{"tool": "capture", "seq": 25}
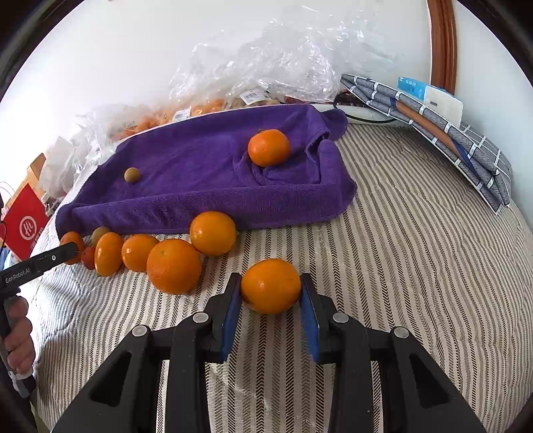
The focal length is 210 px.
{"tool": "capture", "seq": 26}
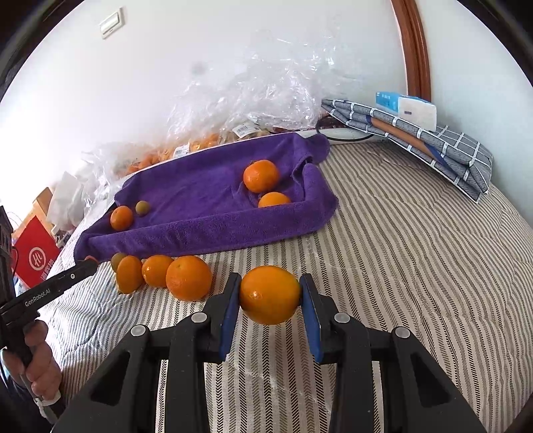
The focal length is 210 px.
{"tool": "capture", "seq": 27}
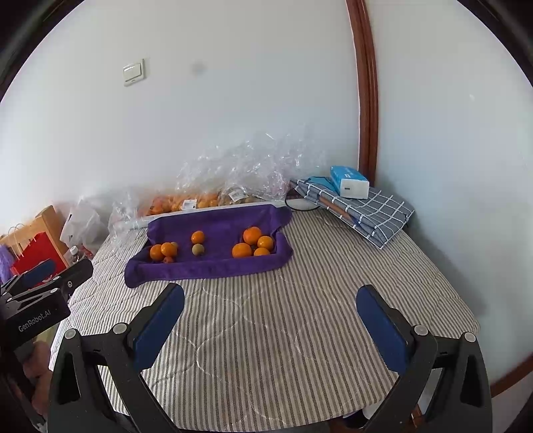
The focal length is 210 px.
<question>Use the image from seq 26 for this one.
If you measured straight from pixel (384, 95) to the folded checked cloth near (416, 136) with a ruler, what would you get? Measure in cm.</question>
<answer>19.5 cm.</answer>
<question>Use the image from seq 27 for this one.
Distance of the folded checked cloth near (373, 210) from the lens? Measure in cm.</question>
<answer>51.1 cm.</answer>
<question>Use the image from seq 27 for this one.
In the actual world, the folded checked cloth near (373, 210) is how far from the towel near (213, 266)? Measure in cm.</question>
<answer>43.0 cm.</answer>
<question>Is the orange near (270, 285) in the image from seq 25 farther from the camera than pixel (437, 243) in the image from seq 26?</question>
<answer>No.</answer>
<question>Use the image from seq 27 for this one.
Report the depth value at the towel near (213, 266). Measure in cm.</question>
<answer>37.9 cm.</answer>
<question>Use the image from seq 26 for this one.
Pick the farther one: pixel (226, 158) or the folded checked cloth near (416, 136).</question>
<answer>Pixel (226, 158).</answer>
